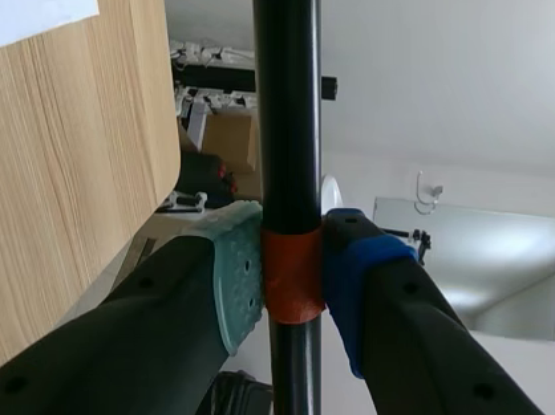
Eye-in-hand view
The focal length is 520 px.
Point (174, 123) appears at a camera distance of 64.2 cm.
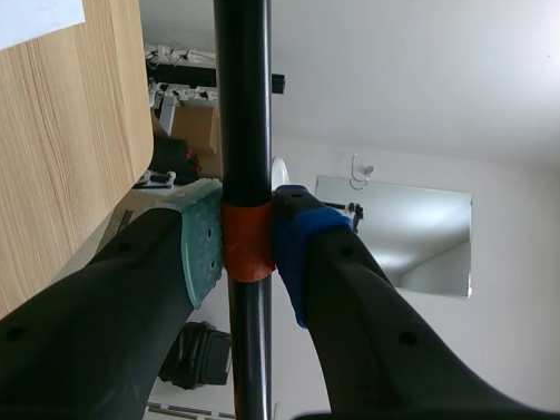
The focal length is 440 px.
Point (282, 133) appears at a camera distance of 264.3 cm.
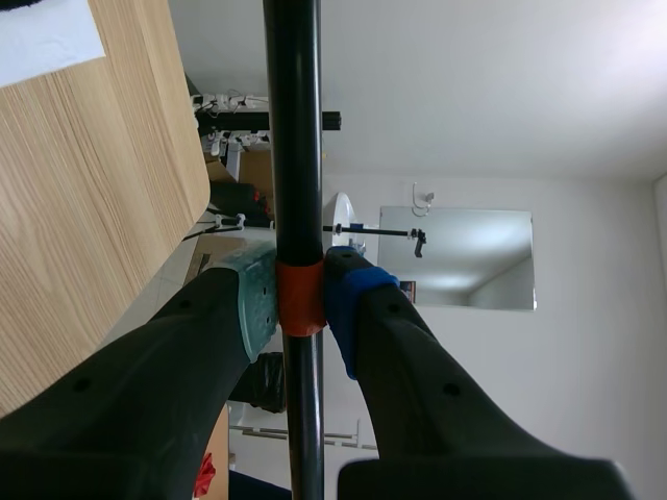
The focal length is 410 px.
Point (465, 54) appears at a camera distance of 154.6 cm.
